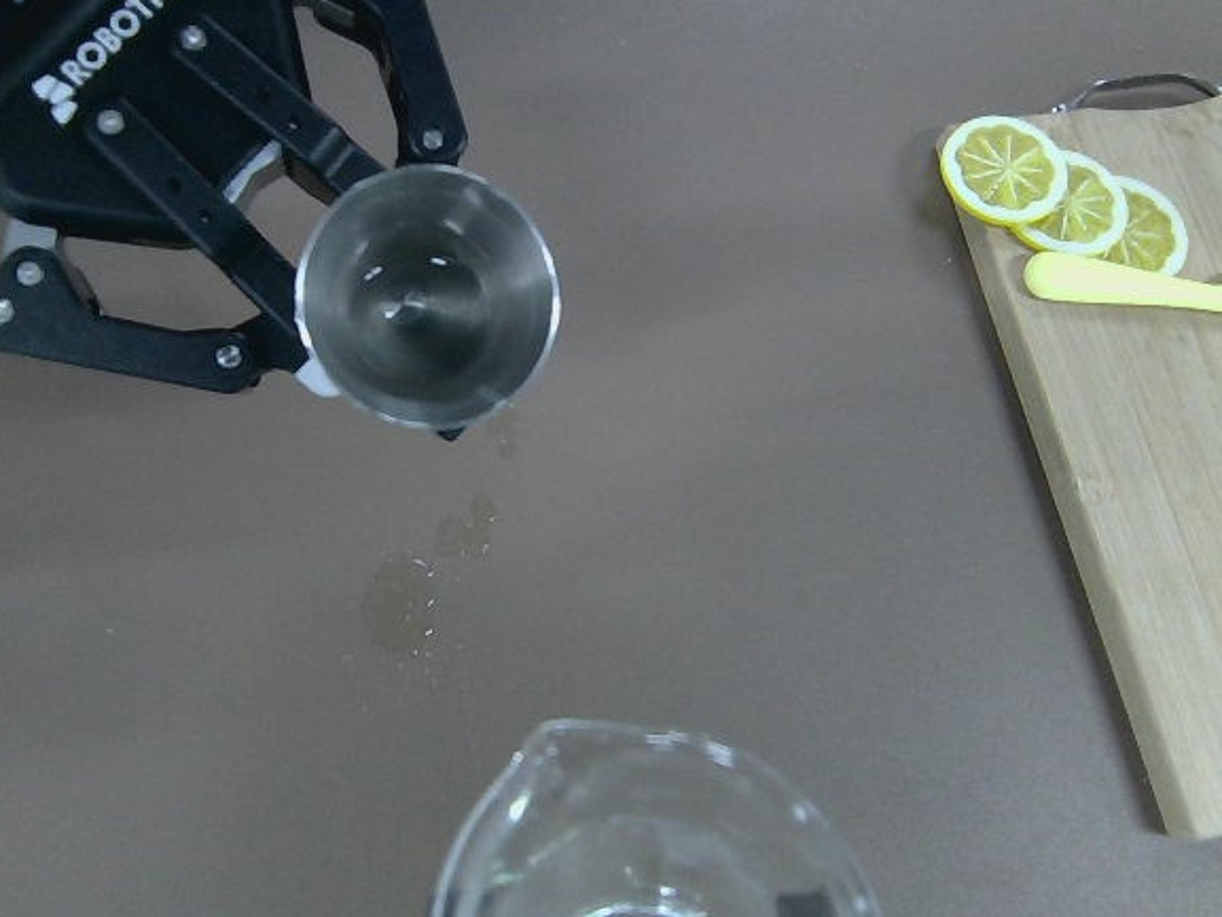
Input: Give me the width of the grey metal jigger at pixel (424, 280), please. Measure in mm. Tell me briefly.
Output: Measured across, the grey metal jigger at pixel (424, 280) comes to 47 mm.
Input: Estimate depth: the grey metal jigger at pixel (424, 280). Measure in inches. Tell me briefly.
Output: The distance from the camera to the grey metal jigger at pixel (424, 280) is 8.0 in.
